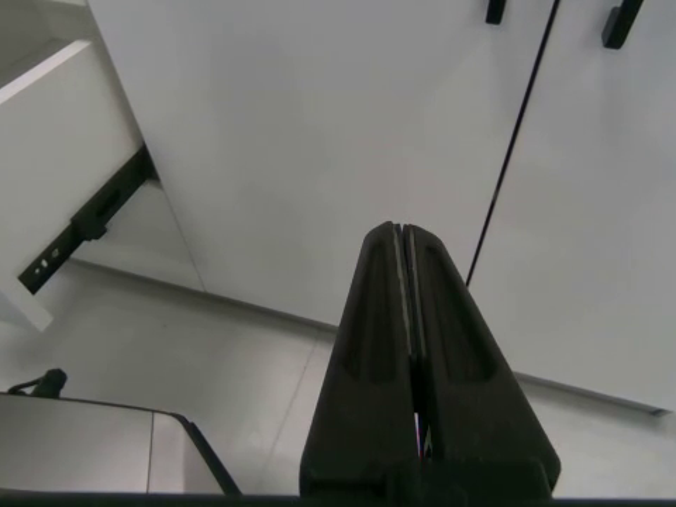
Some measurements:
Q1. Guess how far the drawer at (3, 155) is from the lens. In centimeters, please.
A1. 41.1

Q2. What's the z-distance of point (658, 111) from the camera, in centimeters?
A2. 34.6

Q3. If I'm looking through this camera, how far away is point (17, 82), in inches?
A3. 16.5

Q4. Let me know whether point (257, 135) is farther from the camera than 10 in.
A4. yes

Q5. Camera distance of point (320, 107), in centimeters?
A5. 43.3

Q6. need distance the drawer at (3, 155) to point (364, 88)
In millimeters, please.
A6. 315

